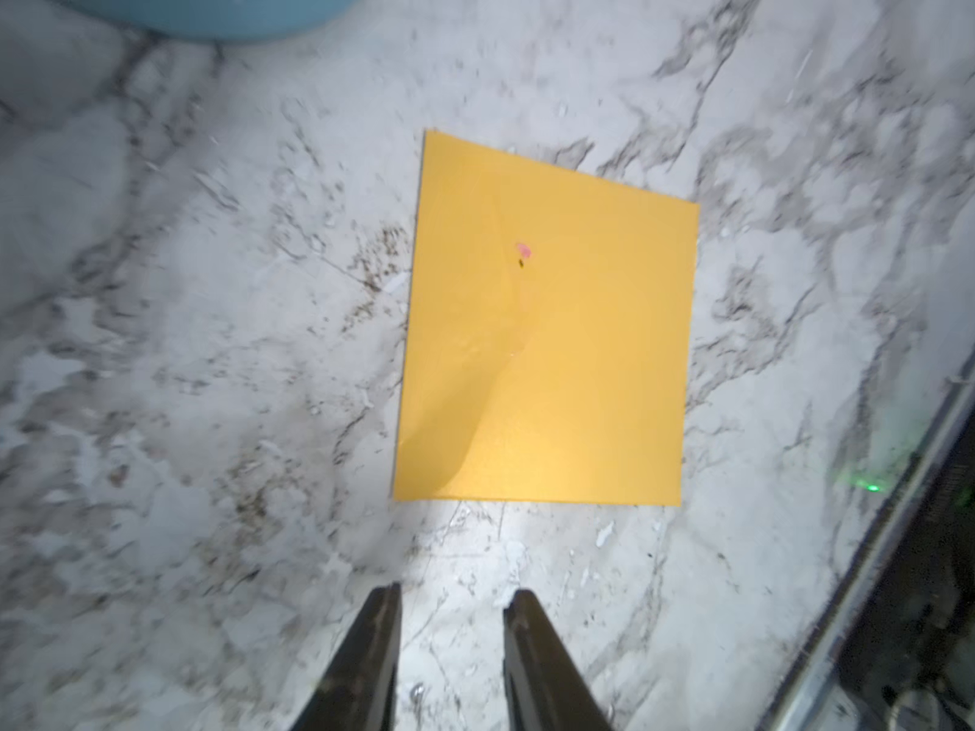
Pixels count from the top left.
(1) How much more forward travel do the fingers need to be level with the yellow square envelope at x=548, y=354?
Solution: Estimated 0.065 meters.
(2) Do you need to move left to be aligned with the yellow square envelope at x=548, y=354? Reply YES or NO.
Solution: NO
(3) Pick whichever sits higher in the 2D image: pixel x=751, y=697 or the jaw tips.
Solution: The jaw tips are higher in the 2D image.
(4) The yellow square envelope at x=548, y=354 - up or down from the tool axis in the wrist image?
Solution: Go up to aim at the yellow square envelope at x=548, y=354.
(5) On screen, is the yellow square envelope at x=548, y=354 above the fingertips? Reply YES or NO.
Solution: YES.
